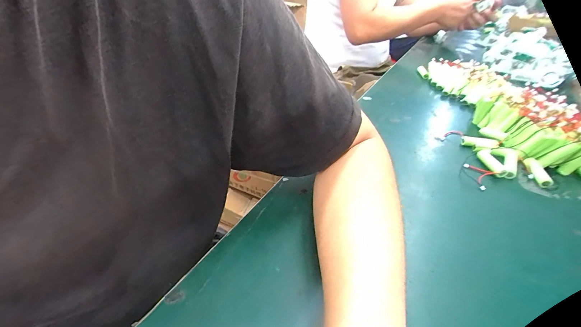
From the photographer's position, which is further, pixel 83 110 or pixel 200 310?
pixel 200 310

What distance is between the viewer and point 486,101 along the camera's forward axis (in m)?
0.471

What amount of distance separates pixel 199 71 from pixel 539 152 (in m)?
0.475

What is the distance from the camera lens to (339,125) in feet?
0.819

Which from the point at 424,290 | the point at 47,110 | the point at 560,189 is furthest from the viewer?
the point at 560,189

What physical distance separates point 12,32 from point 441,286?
39.0 centimetres

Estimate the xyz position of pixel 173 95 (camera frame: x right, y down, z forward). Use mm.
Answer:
(-79, -47, 182)

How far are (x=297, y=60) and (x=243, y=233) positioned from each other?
178 millimetres

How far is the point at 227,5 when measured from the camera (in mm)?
160

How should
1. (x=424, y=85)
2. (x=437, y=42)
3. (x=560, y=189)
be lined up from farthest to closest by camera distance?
(x=437, y=42) → (x=424, y=85) → (x=560, y=189)

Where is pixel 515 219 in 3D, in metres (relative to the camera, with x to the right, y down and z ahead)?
(0.265, 0.065, 0.313)

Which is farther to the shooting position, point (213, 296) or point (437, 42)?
point (437, 42)

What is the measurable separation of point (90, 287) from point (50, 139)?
0.459ft

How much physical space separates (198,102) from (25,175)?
10.6cm

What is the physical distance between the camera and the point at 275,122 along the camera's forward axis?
0.223 metres

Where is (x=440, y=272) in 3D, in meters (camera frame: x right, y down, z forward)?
(0.166, 0.121, 0.296)

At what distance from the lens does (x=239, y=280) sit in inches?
9.47

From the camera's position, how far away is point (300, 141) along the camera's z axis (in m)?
0.244

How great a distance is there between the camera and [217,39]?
0.166 m

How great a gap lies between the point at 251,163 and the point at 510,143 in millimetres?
407

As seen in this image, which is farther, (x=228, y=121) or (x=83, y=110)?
(x=228, y=121)

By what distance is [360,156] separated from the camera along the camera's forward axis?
26.9cm

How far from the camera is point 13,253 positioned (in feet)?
0.559
